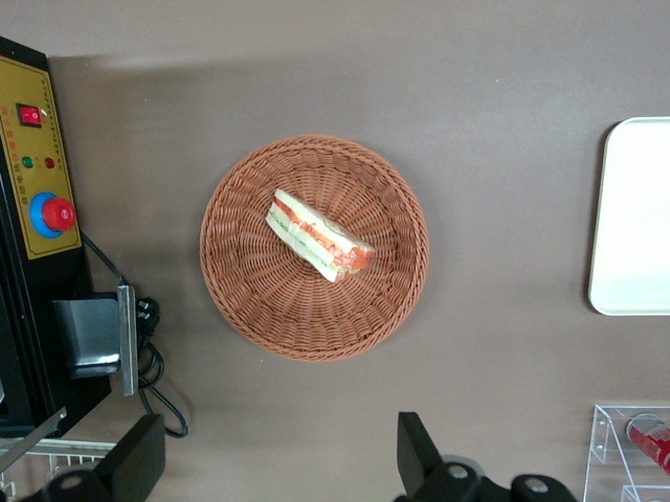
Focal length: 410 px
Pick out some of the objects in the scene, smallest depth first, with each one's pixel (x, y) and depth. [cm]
1. sandwich: [336, 253], 44.0 cm
2. black yellow control box: [43, 261], 49.9 cm
3. white tray: [630, 272], 55.4 cm
4. round wicker basket: [275, 299], 57.1 cm
5. clear acrylic rack: [617, 470], 61.6 cm

